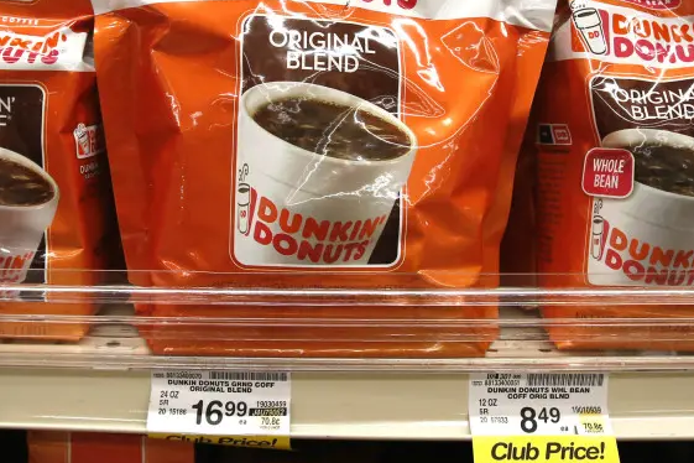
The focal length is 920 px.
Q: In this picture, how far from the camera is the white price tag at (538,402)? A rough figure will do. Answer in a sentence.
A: The depth of the white price tag at (538,402) is 45 centimeters.
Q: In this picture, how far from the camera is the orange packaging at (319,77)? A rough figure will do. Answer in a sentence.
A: The depth of the orange packaging at (319,77) is 46 centimeters.
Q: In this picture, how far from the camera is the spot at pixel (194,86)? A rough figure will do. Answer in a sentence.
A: The depth of the spot at pixel (194,86) is 46 centimeters.
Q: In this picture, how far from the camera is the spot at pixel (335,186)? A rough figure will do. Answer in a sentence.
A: The depth of the spot at pixel (335,186) is 45 centimeters.
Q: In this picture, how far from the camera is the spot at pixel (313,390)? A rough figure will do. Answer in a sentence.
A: The depth of the spot at pixel (313,390) is 45 centimeters.
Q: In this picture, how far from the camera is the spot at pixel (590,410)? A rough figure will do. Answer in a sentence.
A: The depth of the spot at pixel (590,410) is 45 centimeters.
